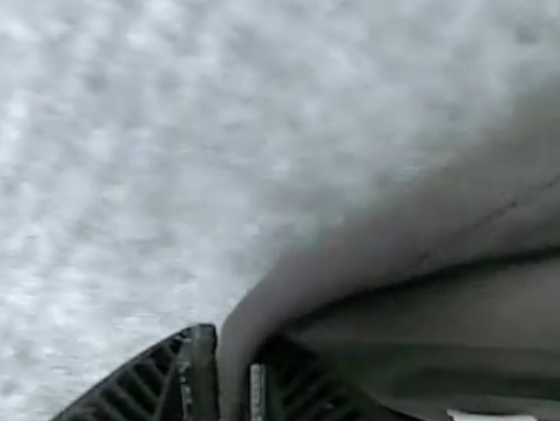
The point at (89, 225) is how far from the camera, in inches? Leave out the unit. 5.4
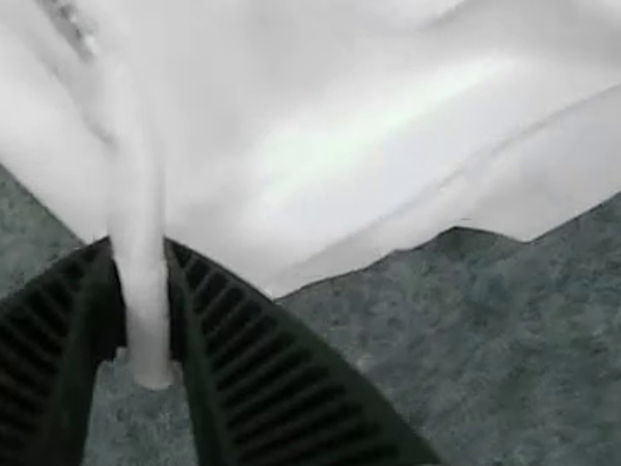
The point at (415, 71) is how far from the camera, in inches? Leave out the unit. 5.9
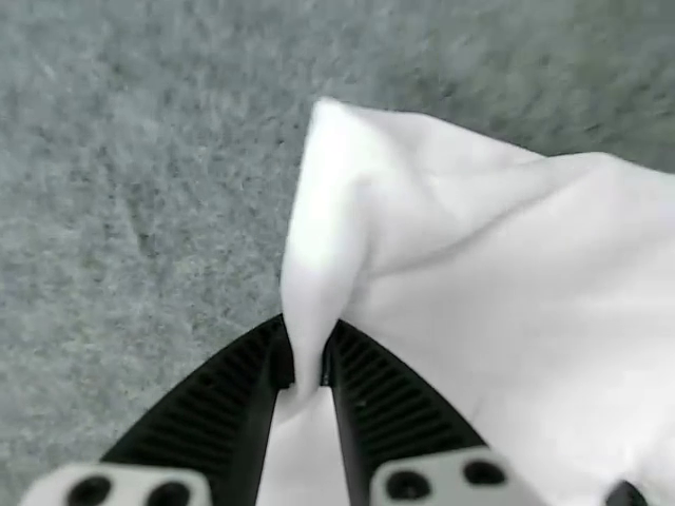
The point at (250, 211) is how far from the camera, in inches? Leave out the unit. 5.3
